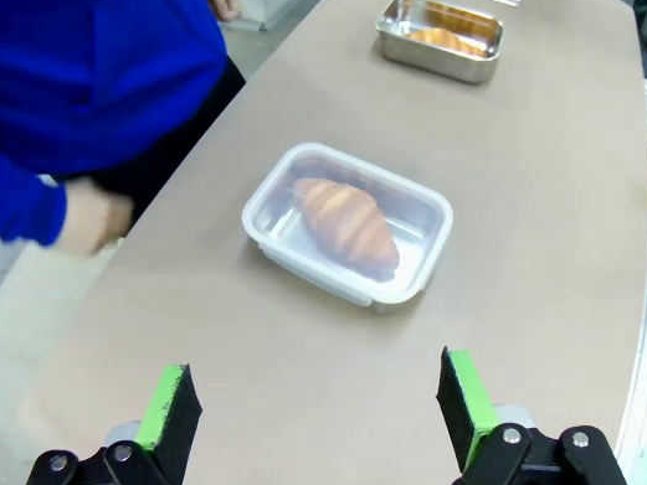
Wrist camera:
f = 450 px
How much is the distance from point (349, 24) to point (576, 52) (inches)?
About 15.8 in
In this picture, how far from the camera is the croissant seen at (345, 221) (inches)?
About 18.1 in
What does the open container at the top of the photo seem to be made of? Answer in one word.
Metal
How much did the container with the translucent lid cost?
Can't tell from the photo.
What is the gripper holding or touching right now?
The gripper is open and isn't holding or touching anything.
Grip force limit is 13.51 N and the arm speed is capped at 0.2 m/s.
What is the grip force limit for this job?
The grip force limit is 13.51 N.
